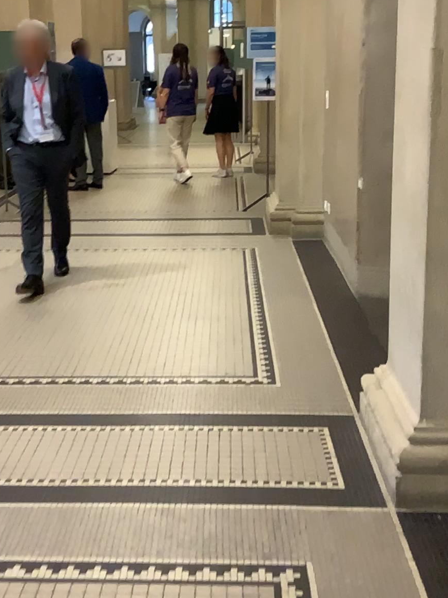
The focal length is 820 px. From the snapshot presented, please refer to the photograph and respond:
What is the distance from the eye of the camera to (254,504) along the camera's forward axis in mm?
2831

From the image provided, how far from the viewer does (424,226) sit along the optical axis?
2.65m

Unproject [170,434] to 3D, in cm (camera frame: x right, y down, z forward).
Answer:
(-21, 54, 333)

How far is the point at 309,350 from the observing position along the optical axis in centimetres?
424

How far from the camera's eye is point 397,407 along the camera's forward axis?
10.0ft

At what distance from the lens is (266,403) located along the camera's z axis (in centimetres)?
362

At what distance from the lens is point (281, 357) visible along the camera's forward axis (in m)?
4.14

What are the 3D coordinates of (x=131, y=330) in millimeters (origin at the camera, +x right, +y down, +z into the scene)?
(-512, 174, 4585)

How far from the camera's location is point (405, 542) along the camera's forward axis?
2.61 metres

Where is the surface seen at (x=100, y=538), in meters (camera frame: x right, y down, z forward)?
(-0.38, 0.74, 2.64)

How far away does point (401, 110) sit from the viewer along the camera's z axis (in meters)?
2.62

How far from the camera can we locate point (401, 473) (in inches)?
112
